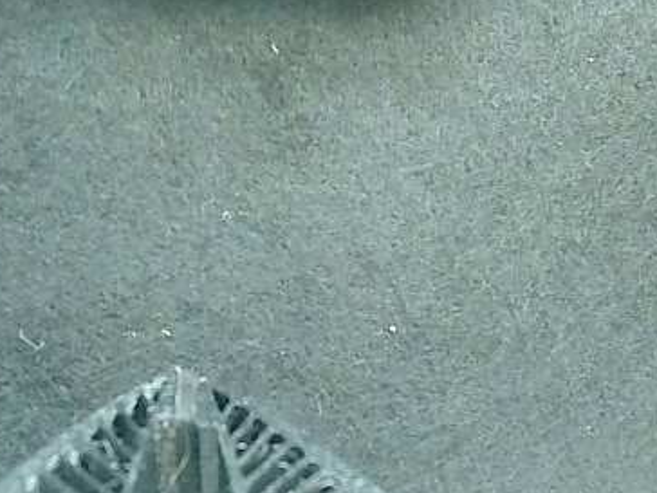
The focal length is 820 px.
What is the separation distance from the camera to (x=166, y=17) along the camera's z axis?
6.73 inches

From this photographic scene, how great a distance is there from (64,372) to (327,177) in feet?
0.22

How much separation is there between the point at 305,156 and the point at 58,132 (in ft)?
0.17

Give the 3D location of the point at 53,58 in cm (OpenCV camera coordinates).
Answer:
(-5.5, -3.8, 16.0)

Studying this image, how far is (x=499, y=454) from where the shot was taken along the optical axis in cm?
17.3

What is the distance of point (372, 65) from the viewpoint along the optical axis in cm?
18.5

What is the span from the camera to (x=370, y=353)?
168 millimetres

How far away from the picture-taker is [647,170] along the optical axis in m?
0.20

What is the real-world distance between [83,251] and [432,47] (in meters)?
0.09

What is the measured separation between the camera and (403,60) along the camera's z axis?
188 millimetres

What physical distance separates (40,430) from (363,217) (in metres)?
0.08

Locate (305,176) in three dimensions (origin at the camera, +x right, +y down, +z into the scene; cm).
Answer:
(-0.5, -1.5, 17.3)

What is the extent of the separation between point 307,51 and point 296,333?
0.203ft

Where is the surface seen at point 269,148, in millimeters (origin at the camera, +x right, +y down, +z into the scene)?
(-12, -20, 172)

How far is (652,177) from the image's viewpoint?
0.20m

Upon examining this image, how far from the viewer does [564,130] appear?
7.78 inches

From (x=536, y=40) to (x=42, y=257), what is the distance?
12.4cm

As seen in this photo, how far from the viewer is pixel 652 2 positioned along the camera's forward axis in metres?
0.22
